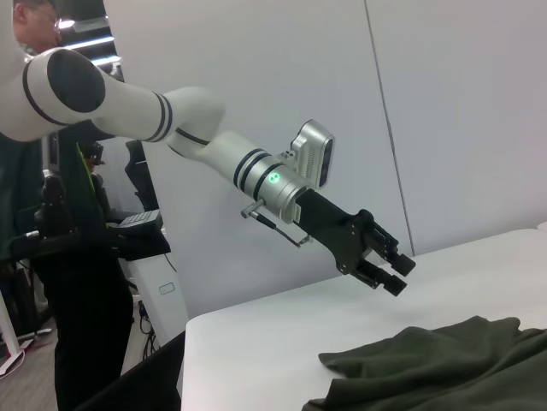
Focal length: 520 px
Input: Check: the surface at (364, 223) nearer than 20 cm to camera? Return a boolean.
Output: false
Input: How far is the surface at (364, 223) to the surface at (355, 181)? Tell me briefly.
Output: The distance separating the surface at (364, 223) and the surface at (355, 181) is roughly 315 mm.
